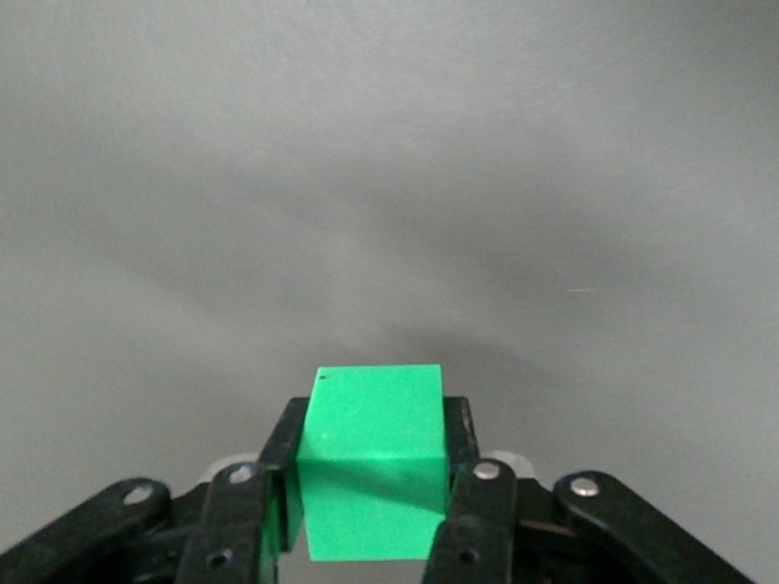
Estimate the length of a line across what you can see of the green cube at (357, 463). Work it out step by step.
Real span ≈ 3.4 cm
Edge pixels: (297, 465), (447, 461)
Apparent span = √((447 - 297)² + (465 - 461)²) = 150 px
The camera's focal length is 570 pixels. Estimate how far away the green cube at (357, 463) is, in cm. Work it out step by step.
Distance from the camera = focal length × real span / apparent span = 570 × 3.4 / 150 = 12.9 cm
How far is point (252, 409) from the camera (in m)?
0.249
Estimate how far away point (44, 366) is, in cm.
24.9
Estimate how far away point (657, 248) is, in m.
0.217
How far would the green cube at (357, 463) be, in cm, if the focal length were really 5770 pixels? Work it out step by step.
Distance from the camera = focal length × real span / apparent span = 5770 × 3.4 / 150 = 130.8 cm
